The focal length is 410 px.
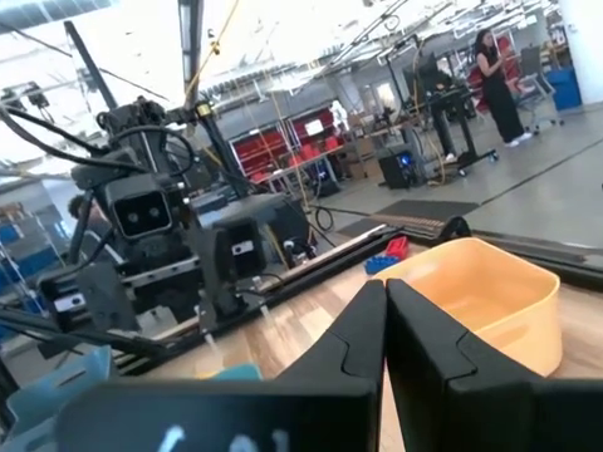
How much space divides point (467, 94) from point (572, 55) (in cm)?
145.6

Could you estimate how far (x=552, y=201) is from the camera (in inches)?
119.08

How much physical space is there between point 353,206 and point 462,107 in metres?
1.787

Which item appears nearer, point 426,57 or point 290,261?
point 290,261

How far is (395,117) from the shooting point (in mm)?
5074

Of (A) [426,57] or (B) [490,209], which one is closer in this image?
(B) [490,209]

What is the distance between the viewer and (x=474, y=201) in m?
3.753

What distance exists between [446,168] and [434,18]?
6.035 ft

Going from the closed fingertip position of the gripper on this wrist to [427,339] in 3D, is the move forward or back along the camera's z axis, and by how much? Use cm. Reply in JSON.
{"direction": "back", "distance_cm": 3.9}

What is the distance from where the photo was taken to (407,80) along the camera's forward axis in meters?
4.933

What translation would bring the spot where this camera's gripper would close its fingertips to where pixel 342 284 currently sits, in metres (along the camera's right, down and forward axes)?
(0.053, 0.087, 0.626)

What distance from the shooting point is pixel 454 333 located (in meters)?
0.070

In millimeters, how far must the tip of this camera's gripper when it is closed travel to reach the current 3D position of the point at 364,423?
74

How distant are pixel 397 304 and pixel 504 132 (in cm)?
541.8

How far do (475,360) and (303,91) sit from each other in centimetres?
523.7

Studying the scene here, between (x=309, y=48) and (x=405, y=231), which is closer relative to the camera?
(x=405, y=231)

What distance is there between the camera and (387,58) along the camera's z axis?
194.55 inches

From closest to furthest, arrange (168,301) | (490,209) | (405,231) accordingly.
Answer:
(168,301)
(405,231)
(490,209)

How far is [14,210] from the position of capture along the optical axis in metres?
5.147

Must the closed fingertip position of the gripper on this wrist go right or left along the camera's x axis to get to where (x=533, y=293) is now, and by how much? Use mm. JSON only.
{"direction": "right", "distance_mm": 194}

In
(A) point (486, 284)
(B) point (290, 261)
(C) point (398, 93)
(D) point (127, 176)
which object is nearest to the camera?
(D) point (127, 176)

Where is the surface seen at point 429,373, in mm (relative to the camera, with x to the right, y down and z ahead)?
(20, 24, 62)

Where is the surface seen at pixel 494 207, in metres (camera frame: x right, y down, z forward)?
(1.707, -0.162, 3.411)

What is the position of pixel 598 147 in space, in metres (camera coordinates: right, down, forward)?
(2.995, -0.797, 3.752)

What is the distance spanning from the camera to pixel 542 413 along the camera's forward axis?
1.28 inches

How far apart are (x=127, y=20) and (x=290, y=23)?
1740mm

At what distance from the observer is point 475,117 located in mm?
4995
